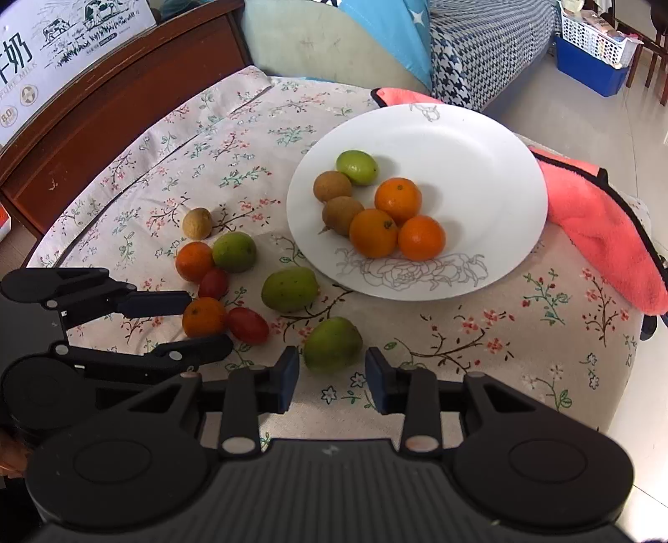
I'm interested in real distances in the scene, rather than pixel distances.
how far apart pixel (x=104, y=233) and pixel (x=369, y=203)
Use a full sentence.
The estimated distance from pixel (x=369, y=203) to pixel (x=104, y=233) is 0.321 meters.

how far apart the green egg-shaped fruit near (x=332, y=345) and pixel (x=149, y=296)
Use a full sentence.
The estimated distance from pixel (x=149, y=296) to the green egg-shaped fruit near (x=332, y=345) is 0.123 meters.

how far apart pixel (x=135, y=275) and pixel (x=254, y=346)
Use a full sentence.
The estimated distance from pixel (x=254, y=346) to pixel (x=135, y=275) is 0.156 meters.

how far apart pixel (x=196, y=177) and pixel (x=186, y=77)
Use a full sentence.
The estimated distance from pixel (x=186, y=77) to pixel (x=196, y=177) is 0.220 meters.

